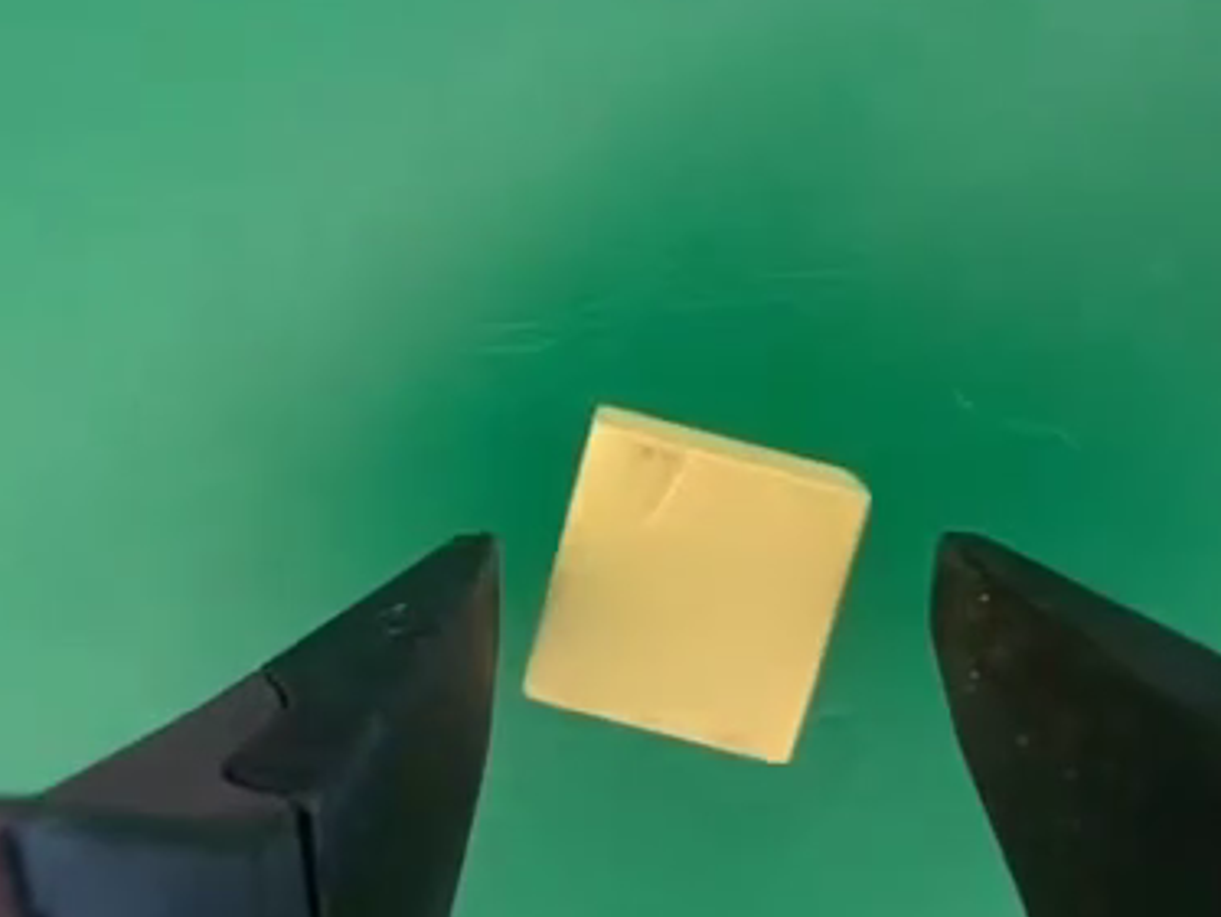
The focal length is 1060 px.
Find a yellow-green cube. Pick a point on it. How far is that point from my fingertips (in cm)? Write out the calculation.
Where the fingertips would meet: pixel (717, 603), depth ≈ 11.0 cm
Yellow-green cube: pixel (674, 605), depth ≈ 11.1 cm
Ahead = object depth − fingertip depth = 11.1 − 11.0 = 0.1 cm
Right of the fingertips ≈ -0.4 cm
Down from the fingertips ≈ 0.0 cm
Total distance = √(ahead² + right² + down²) = √(0.1² + (-0.4)² + 0.0²) = 0.4 cm
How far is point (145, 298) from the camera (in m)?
0.117
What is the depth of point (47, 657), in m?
0.123
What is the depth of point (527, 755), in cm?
12.2
